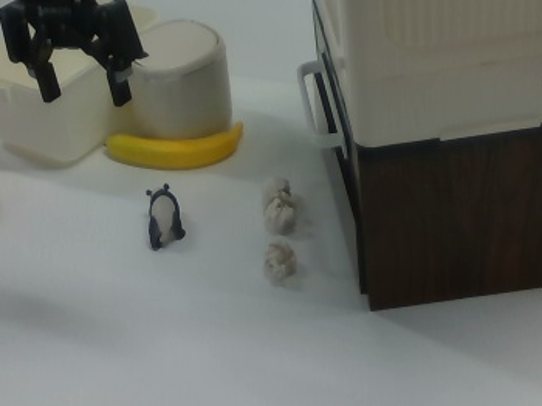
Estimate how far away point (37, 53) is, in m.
0.921
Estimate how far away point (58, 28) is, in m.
0.888
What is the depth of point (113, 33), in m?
0.867
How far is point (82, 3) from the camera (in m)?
0.874
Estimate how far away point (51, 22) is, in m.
0.900
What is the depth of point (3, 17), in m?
0.928
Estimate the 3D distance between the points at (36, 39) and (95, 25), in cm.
6.3
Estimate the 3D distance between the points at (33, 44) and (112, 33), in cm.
9.8
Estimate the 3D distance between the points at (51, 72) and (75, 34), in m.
0.088
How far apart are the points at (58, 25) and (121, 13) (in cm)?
6.4
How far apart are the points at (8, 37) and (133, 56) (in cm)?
14.3
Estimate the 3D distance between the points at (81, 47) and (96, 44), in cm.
1.5
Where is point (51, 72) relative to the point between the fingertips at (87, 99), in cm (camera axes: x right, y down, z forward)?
-3.9, -2.9, 1.6
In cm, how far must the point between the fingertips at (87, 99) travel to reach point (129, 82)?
5.9
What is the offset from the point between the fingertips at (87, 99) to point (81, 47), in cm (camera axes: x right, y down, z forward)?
0.3, -4.8, -5.4
